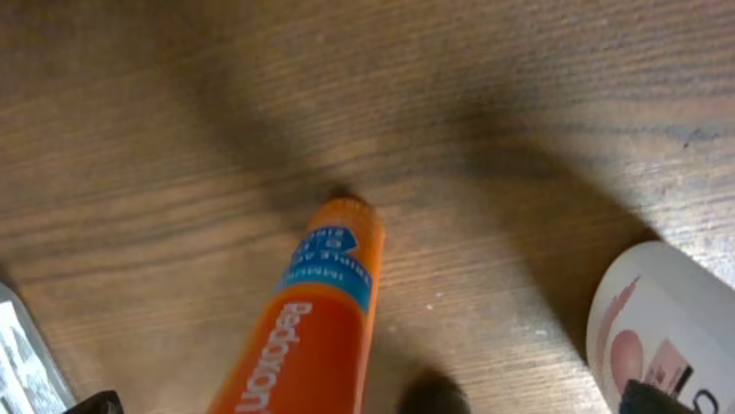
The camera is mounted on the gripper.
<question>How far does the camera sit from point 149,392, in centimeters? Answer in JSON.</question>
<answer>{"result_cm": 21.7}</answer>
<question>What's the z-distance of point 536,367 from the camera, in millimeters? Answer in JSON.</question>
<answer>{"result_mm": 199}</answer>
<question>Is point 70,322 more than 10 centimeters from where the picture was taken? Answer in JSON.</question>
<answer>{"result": true}</answer>
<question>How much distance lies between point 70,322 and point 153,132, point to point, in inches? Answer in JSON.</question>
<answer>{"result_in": 3.6}</answer>
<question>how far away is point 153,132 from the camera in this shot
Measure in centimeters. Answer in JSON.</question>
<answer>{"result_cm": 18.3}</answer>
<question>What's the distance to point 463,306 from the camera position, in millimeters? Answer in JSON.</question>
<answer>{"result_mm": 194}</answer>
